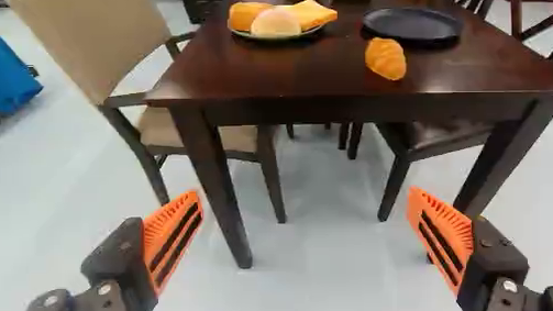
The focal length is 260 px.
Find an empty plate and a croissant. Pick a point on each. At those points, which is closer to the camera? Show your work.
Empty plate: pixel (416, 25), depth ≈ 69.7 cm
Croissant: pixel (386, 58), depth ≈ 47.0 cm
Compare the depths: 47.0 < 69.7
Closer to the camera: croissant
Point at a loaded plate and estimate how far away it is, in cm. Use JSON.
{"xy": [271, 39], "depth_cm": 59.7}
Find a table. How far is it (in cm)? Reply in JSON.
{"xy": [245, 79], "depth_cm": 47.1}
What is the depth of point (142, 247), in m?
0.116
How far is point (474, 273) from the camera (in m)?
0.112
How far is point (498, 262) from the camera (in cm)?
10.9
